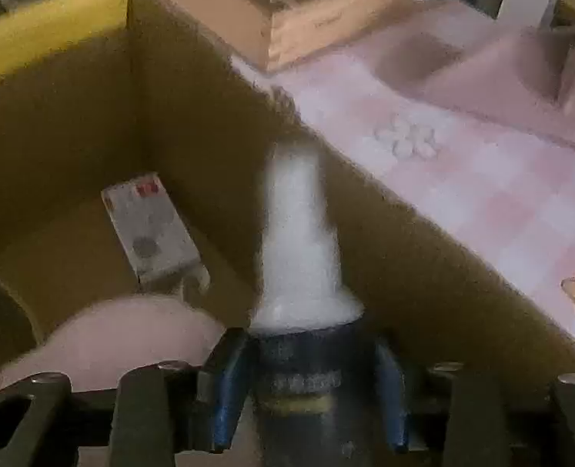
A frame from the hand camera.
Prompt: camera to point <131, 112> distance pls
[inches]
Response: 10.3

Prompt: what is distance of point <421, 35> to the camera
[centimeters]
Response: 40.1

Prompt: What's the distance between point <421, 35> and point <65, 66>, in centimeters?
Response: 27.7

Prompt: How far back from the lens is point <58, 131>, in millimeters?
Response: 237

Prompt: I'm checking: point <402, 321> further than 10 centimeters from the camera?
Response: yep

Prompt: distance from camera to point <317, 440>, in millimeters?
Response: 117

